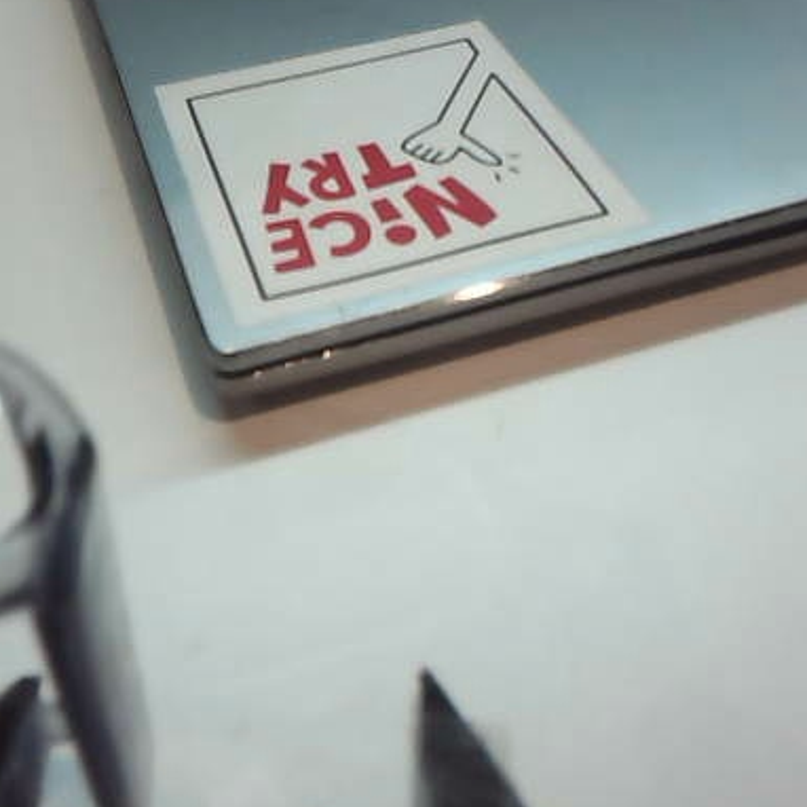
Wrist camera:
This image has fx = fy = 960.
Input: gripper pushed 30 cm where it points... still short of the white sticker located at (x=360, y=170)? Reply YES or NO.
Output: NO
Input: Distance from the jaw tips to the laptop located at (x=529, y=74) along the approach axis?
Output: Approximately 0.177 m
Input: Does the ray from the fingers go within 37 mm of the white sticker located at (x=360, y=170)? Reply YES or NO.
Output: YES
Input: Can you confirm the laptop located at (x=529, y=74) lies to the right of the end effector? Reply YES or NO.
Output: YES
